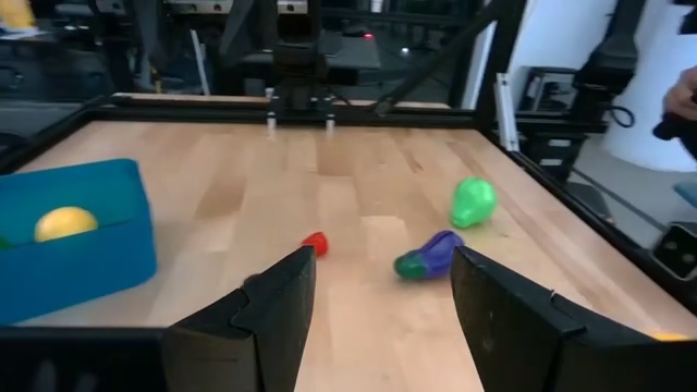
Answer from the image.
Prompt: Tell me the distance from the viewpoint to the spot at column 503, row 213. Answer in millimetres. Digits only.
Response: 435

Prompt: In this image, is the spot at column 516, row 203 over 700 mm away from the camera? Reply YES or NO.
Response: NO

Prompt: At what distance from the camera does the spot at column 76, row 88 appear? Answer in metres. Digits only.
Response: 2.927

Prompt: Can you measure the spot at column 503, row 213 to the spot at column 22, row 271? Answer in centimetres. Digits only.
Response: 45.7

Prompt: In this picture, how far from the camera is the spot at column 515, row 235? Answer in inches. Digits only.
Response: 15.6

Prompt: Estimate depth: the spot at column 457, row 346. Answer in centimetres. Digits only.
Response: 26.5

